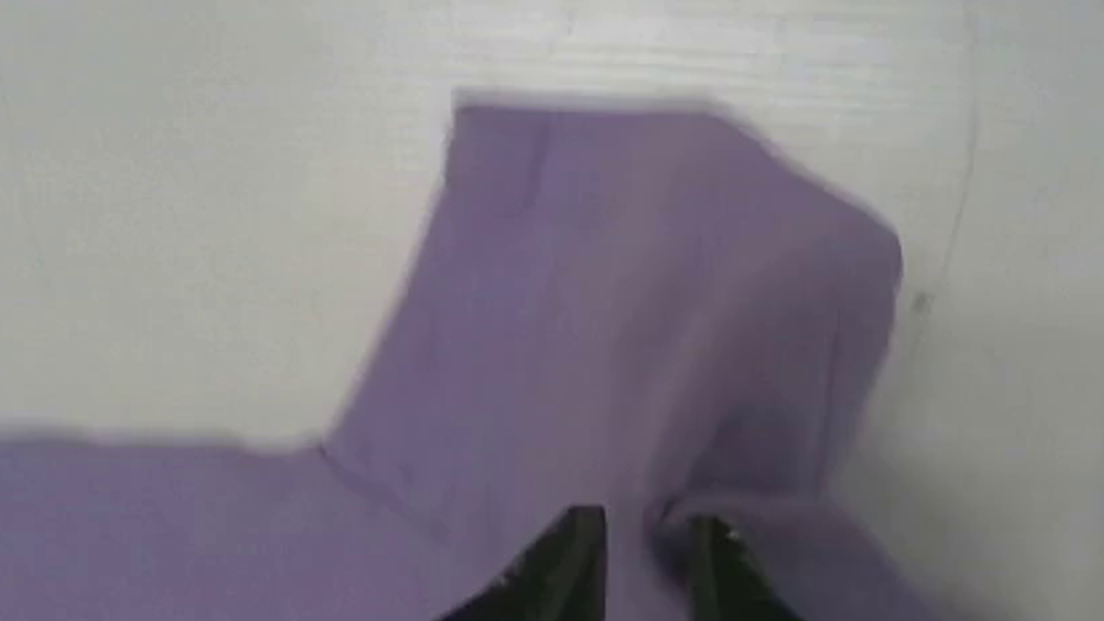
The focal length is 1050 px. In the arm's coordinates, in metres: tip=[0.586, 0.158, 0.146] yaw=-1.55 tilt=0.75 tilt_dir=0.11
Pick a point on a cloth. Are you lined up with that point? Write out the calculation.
Cloth: pixel (641, 326)
Going straight down, the gripper lands at: (700, 424)
Offset right in the image ~ -0.015 m
Offset up in the image ~ 0.024 m
Image right, in the arm's axes = (cos(yaw), sin(yaw)) = (cos(-1.55), sin(-1.55)) = (0.021, -1.000)
Image up, in the arm's axes = (-sin(yaw), cos(yaw)) = (1.000, 0.021)
Move = offset right * image right + offset up * image up = -0.015 * (0.021, -1.000) + 0.024 * (1.000, 0.021) = (0.024, 0.016) m
New position = tip + move = (0.586, 0.158) + (0.024, 0.016) = (0.610, 0.174) m
Length of the move = sqrt(0.024**2 + 0.016**2) = 0.029 m
Lined up (within 0.02 m)? 0.029 >= 0.02, so no
